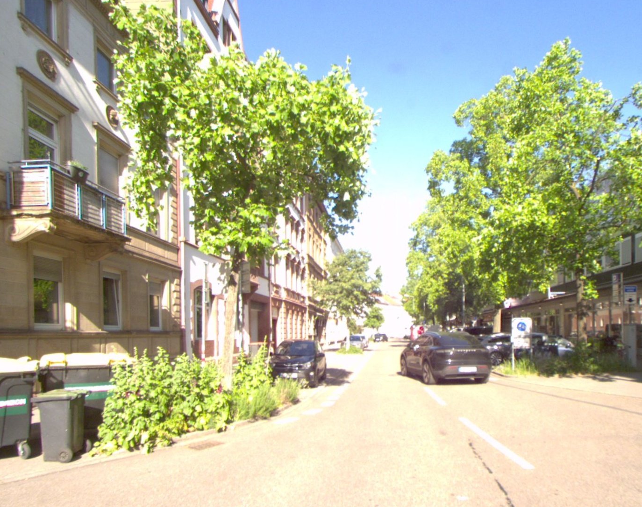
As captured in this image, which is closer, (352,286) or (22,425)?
(22,425)

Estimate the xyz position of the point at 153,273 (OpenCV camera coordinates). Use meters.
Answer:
(-5.44, 0.76, 15.05)

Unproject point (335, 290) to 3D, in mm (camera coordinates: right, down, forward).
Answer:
(1251, 2742, 31641)

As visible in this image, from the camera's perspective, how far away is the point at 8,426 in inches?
224

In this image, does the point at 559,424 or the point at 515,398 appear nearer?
the point at 559,424

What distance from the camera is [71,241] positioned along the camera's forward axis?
1137 cm

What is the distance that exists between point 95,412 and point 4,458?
1292 mm

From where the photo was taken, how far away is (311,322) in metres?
42.2

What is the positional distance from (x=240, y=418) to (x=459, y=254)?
2153 cm

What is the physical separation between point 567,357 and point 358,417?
9732 mm

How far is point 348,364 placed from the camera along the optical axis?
22.5 metres

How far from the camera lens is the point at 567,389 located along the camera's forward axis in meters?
11.4

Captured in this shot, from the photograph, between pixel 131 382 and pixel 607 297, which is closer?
pixel 131 382

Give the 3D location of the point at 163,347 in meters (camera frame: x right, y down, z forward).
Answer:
(-5.34, 3.29, 15.15)

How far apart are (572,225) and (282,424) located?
529 inches

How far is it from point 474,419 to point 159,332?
38.2 feet

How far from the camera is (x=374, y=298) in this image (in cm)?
3350

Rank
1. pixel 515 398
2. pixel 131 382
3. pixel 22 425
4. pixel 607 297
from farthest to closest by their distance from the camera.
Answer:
pixel 607 297 → pixel 515 398 → pixel 131 382 → pixel 22 425

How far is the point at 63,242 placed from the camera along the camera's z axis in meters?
11.3

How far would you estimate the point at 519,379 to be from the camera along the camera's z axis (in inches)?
540

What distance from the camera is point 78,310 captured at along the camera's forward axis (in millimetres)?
11548

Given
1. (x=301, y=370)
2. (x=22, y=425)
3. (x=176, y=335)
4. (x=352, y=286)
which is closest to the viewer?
(x=22, y=425)

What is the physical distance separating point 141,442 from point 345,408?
4.60 metres
